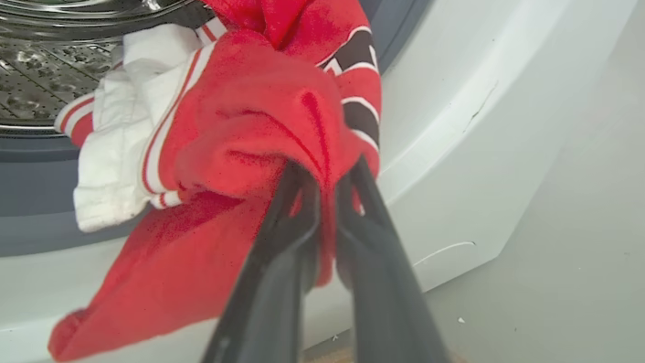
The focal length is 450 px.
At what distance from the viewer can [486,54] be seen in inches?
10.10

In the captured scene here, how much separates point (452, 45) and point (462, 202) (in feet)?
0.546

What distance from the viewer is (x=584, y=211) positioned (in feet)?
2.019

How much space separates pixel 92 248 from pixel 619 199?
25.66 inches

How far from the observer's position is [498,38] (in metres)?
0.250

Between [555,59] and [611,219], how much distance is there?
1.404 ft

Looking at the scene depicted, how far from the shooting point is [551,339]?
0.521 metres

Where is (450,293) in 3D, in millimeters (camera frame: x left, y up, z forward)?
(-155, -135, 560)

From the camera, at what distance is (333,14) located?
20.3cm

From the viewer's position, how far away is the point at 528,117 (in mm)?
314

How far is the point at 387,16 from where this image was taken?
0.251 meters

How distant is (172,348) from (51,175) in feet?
0.615

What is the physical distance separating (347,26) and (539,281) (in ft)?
1.592

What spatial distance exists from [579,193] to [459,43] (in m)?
0.491

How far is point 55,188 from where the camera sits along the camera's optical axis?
9.71 inches

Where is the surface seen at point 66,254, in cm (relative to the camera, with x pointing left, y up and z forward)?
(14.8, -4.2, 26.8)

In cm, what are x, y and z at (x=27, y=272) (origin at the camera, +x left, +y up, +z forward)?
(16.7, -5.1, 26.4)

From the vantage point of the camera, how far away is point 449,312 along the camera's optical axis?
549 millimetres
